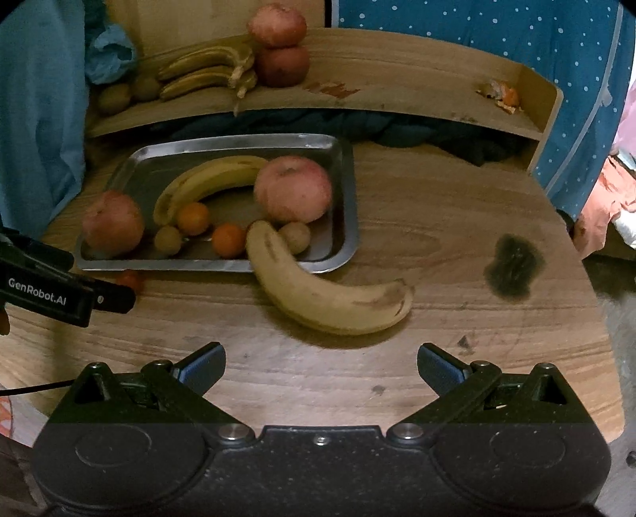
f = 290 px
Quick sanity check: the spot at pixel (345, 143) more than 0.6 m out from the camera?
No

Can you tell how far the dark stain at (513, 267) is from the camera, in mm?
237 mm

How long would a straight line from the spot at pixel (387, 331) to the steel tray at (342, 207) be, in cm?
12 cm

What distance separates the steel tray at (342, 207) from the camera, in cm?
26 cm

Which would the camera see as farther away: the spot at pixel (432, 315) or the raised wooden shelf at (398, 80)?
The raised wooden shelf at (398, 80)

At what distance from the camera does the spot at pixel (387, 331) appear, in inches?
8 in

